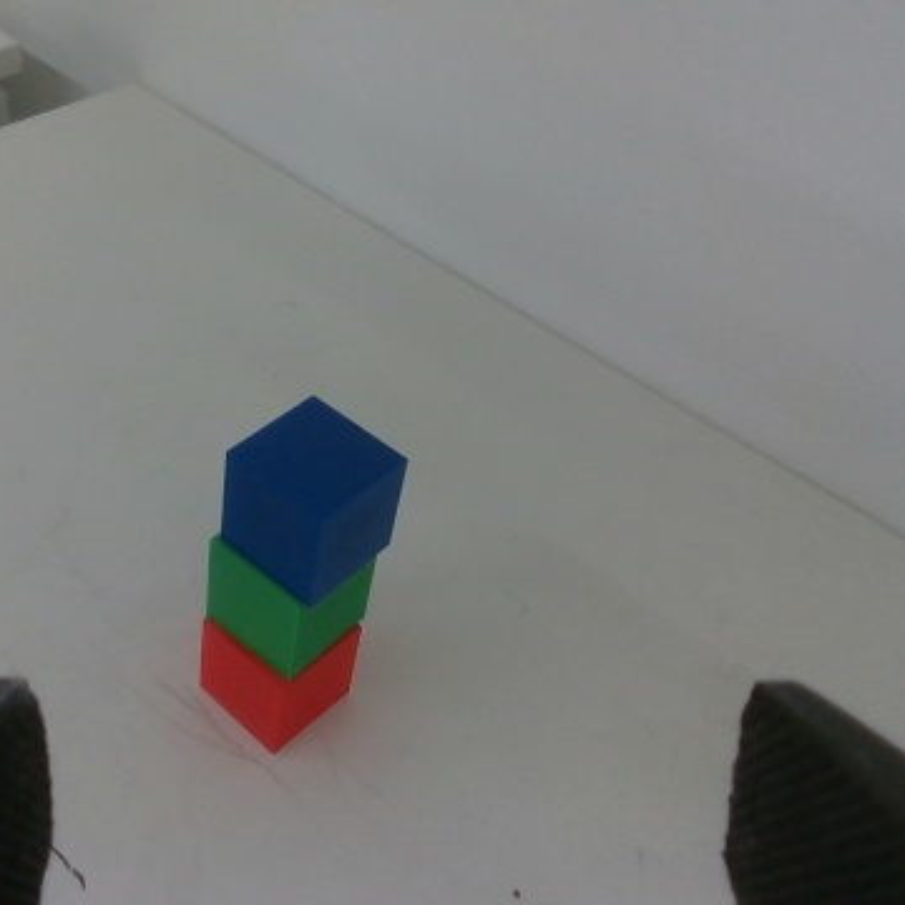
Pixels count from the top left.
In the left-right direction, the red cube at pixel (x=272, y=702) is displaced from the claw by 3.6 cm to the left.
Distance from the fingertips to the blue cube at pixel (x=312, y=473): 30.9 cm.
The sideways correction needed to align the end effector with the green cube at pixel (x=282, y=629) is 3.0 cm to the left.
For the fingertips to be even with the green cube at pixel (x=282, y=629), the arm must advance 30.7 cm.
